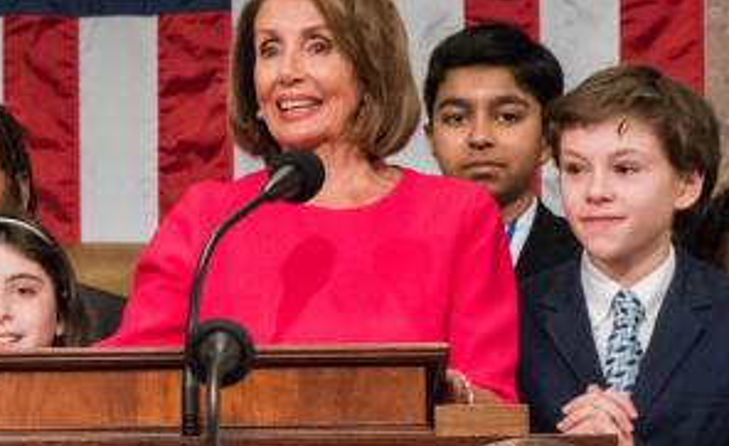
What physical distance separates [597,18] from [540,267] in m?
4.61

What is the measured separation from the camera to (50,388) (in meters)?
9.51

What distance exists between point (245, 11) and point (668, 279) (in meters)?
0.98

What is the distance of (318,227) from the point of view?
440 inches

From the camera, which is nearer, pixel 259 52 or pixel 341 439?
pixel 341 439

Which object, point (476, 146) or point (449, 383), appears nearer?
point (449, 383)

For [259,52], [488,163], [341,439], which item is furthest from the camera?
[488,163]

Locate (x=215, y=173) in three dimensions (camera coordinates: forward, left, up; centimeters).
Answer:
(1835, 45, 15)

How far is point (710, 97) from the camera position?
18382mm

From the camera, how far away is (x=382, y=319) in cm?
1098

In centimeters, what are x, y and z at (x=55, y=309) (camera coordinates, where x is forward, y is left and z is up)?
(1229, 63, -18)

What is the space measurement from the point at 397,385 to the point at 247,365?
0.90 meters

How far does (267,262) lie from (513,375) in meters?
0.50

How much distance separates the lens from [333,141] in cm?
1125

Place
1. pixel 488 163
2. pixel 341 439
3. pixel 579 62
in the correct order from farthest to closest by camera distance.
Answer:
pixel 579 62 → pixel 488 163 → pixel 341 439

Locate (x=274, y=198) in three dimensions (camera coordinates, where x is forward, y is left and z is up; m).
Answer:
(9.46, 0.14, 0.04)

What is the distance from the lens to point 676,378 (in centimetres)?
1143

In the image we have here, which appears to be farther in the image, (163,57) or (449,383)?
(163,57)

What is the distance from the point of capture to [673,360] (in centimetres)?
1145

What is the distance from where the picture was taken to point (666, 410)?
11.4 metres

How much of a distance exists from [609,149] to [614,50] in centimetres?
640

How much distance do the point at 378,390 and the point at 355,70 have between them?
1839 mm

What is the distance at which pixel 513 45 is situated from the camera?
1420cm
